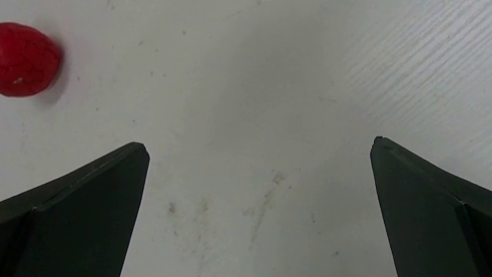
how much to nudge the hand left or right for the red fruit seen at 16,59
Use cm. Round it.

left by 21 cm

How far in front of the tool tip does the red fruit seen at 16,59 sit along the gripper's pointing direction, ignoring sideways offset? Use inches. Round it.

6 in

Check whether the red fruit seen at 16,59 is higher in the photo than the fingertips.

yes

